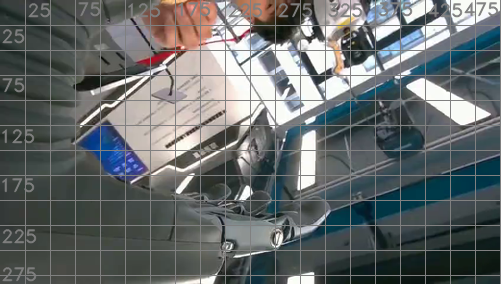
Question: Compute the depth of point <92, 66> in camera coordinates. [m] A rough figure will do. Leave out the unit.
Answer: 0.9

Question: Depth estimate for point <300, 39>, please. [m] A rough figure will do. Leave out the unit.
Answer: 1.7

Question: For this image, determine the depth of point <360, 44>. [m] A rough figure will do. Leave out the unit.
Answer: 1.8

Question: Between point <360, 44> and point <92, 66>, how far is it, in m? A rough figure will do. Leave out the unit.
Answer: 1.7

